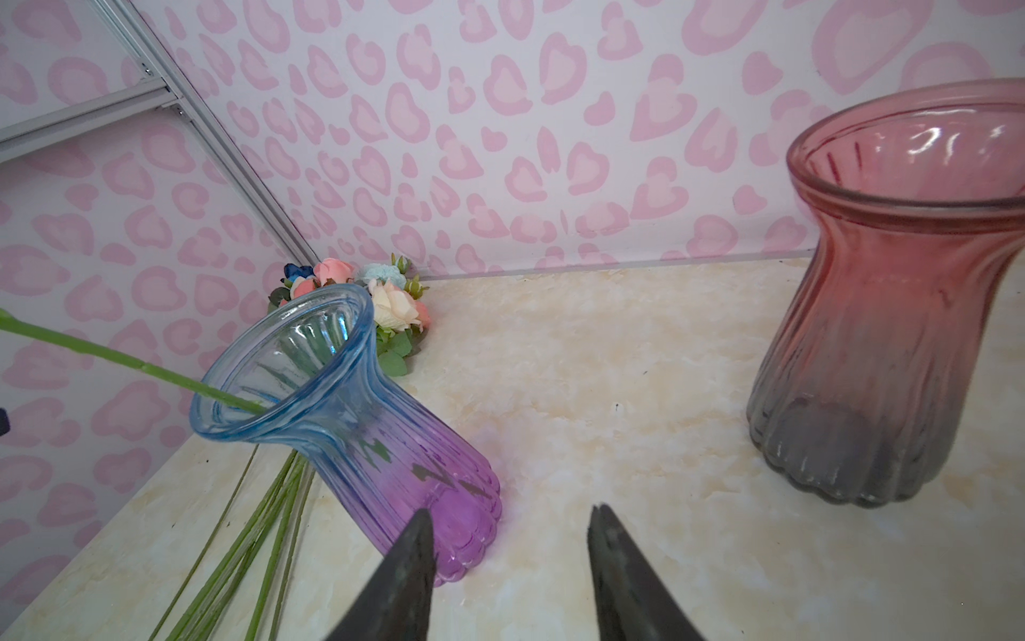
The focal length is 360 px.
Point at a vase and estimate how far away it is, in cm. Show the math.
Pixel: (909, 170)
Endpoints: (857, 502), (923, 89)
Size in pixels = sqrt((923 - 857)**2 + (502 - 89)**2) = 418 px
Physical size ~ 21.8 cm
Depth = focal length * physical size / size in pixels = 360 * 21.8 / 418 = 18.8 cm
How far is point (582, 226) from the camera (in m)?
0.523
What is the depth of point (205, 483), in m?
0.478
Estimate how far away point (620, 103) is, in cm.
40.7
